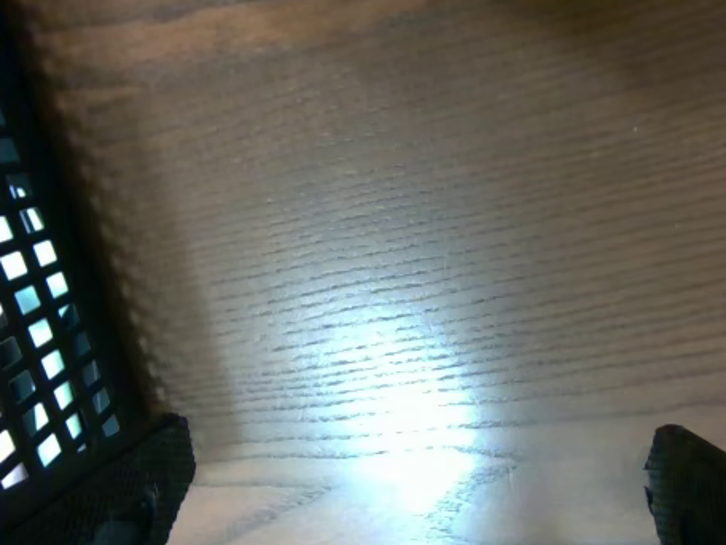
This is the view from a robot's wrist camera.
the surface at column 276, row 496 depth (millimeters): 247
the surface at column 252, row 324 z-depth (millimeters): 220
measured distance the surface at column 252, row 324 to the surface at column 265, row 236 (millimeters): 39
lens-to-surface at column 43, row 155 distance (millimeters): 201
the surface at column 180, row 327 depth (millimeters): 226
